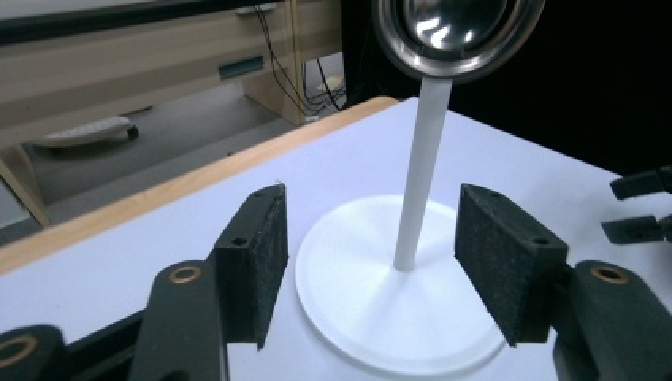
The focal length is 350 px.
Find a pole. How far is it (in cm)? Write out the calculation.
Location: (420, 169)
Edge pixels: (407, 173), (432, 177)
Apparent size = √((432 - 407)² + (177 - 173)²) = 25 px
Actual size ≈ 2.0 cm
Distance = focal length × actual size / apparent size = 350 × 2.0 / 25 = 28.0 cm
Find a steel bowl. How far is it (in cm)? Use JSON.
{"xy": [458, 35], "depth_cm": 19.4}
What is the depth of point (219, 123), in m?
1.859
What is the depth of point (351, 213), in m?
0.397
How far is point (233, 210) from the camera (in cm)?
41.8
